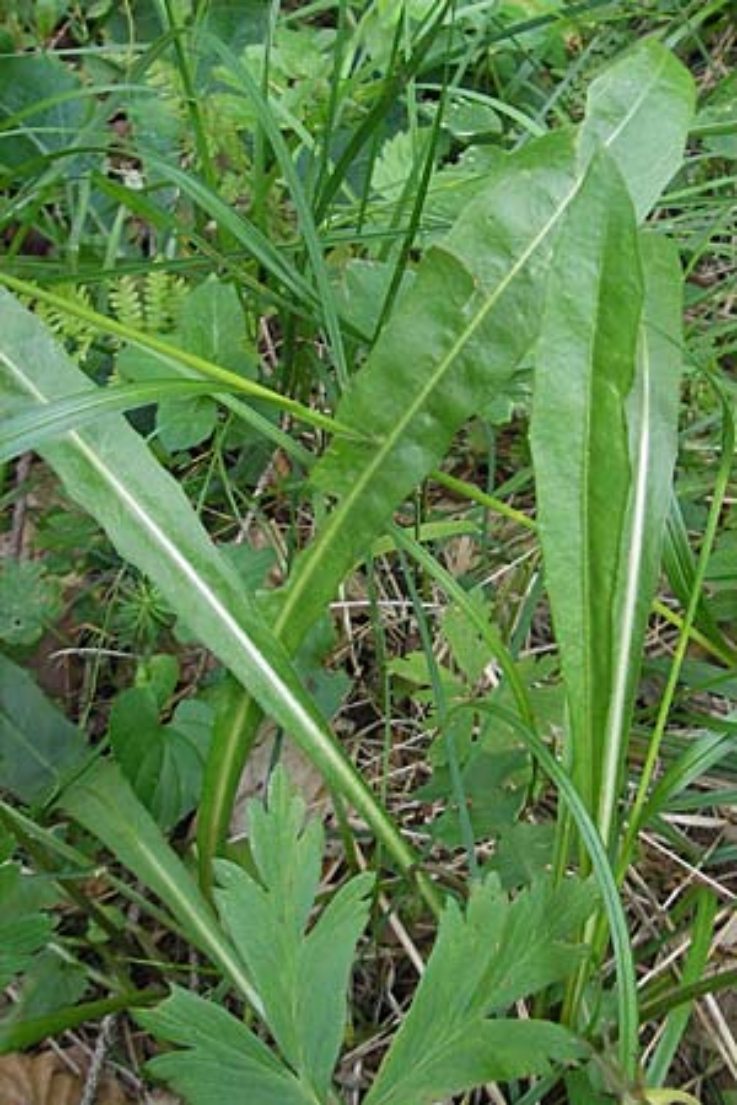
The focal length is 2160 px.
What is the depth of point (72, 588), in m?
0.61
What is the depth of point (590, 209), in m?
0.50
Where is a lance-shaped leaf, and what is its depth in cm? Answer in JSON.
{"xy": [458, 347], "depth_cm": 53.6}
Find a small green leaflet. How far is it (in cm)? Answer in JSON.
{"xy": [160, 752], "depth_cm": 55.1}
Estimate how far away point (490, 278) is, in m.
0.54
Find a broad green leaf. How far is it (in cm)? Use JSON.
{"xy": [585, 450], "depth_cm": 50.4}
